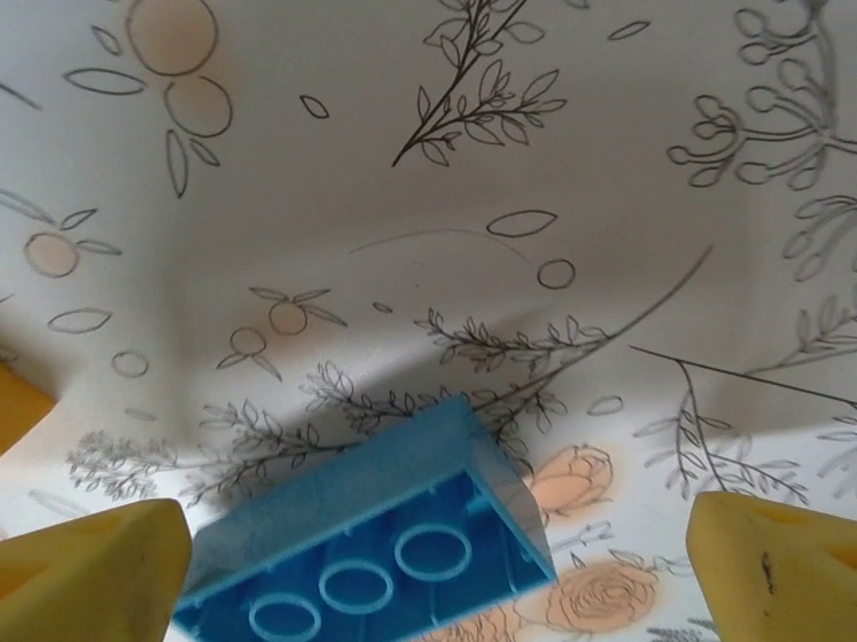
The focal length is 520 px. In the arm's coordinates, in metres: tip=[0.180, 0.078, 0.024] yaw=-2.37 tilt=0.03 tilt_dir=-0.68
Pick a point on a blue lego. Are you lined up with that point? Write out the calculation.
Blue lego: pixel (406, 535)
Spot straight below the gripper: (439, 519)
Gap right in the picture ≈ -0.006 m
Gap up in the picture ≈ 0.003 m
Picture right, in the arm's axes = (cos(yaw), sin(yaw)) = (cos(-2.37), sin(-2.37)) = (-0.717, -0.697)
Picture up, in the arm's axes = (-sin(yaw), cos(yaw)) = (0.697, -0.717)
Move = gap right × picture right + gap up × picture up = -0.006 × (-0.717, -0.697) + 0.003 × (0.697, -0.717) = (0.006, 0.002) m
New position = tip + move = (0.180, 0.078) + (0.006, 0.002) = (0.186, 0.080) m
Distance to move = √(0.006² + 0.002²) = 0.006 m
Lined up (within 0.02 m)? 0.006 < 0.02, so yes
